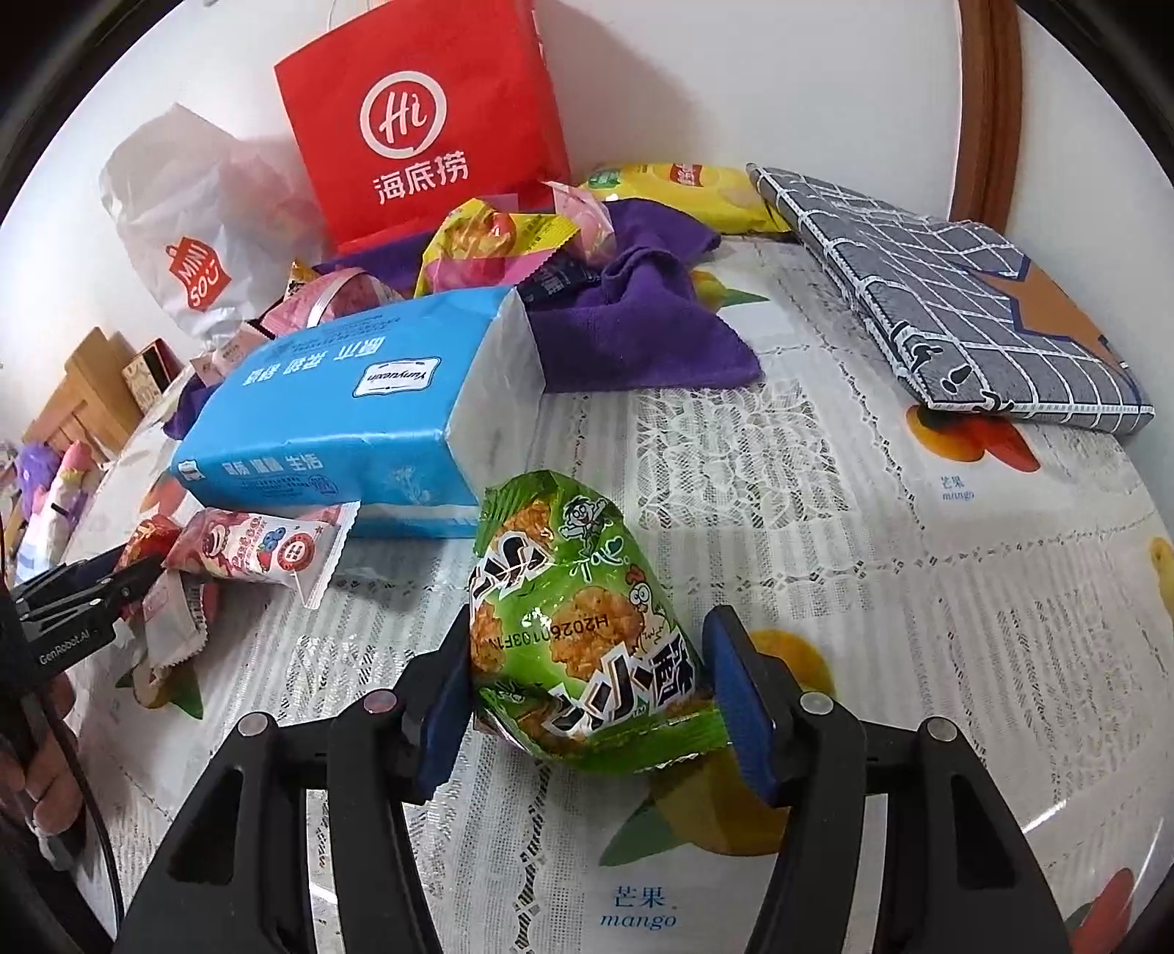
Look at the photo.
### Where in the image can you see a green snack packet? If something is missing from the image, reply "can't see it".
(584, 632)

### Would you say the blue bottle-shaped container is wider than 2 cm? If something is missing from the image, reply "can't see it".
can't see it

